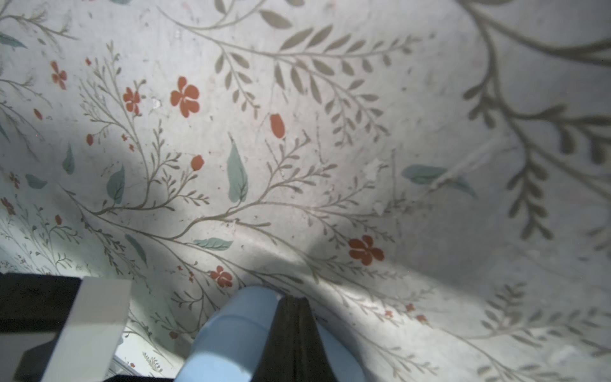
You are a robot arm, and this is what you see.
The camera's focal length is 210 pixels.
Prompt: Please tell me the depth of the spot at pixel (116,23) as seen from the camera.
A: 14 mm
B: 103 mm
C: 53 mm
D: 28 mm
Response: B: 103 mm

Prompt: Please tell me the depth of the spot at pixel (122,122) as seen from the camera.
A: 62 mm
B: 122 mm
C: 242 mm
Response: B: 122 mm

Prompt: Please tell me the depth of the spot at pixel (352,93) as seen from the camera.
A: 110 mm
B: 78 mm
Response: B: 78 mm

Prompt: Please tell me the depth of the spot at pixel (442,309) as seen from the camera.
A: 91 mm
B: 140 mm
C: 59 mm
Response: A: 91 mm

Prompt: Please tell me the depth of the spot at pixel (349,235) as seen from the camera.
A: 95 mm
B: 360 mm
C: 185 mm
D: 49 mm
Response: A: 95 mm

